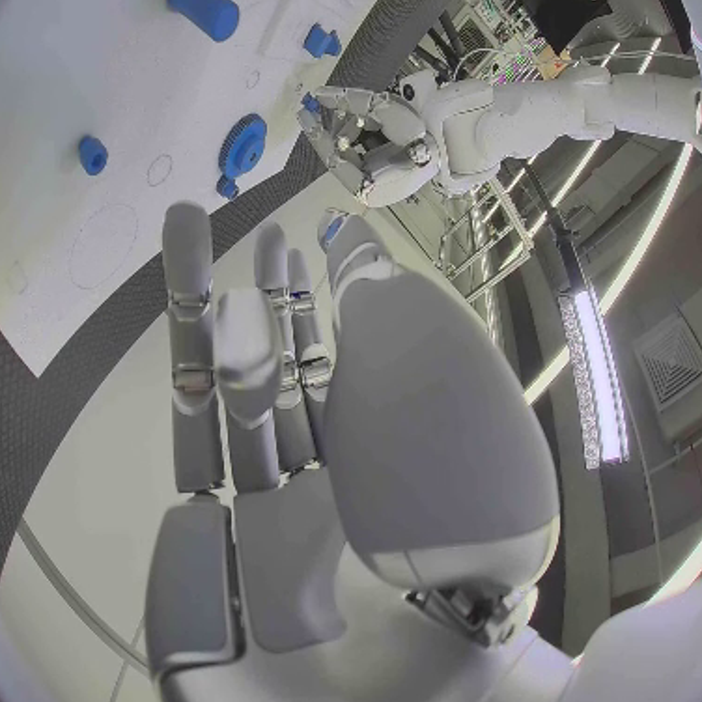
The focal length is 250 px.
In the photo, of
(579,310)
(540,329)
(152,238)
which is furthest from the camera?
(540,329)

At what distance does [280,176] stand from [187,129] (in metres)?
0.28

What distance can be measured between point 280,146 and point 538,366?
2770mm

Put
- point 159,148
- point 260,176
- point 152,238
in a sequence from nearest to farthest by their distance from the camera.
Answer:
point 159,148 → point 152,238 → point 260,176

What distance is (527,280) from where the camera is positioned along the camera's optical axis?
254.1 cm

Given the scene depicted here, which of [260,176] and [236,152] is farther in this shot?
[260,176]

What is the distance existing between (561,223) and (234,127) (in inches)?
31.92

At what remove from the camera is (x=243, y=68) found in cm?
13.7

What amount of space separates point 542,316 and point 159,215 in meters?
3.06

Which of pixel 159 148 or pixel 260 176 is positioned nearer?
pixel 159 148

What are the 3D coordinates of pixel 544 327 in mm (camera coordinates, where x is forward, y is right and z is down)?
(2192, 2051, -144)

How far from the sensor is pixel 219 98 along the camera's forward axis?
142 mm

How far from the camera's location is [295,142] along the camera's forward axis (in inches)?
13.43

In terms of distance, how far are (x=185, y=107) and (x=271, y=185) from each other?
28.0cm

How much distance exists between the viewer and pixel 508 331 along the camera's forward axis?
2644 millimetres

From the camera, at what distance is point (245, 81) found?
0.15 metres

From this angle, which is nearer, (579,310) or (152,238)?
(152,238)

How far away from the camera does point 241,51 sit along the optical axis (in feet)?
0.40

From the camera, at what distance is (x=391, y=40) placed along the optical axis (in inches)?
12.08

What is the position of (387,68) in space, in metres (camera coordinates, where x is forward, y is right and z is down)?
(0.405, 0.076, -0.496)

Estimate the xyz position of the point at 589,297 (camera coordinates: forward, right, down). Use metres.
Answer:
(0.468, 0.619, -0.091)

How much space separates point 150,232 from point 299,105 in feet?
0.73

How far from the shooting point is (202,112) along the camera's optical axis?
0.14m
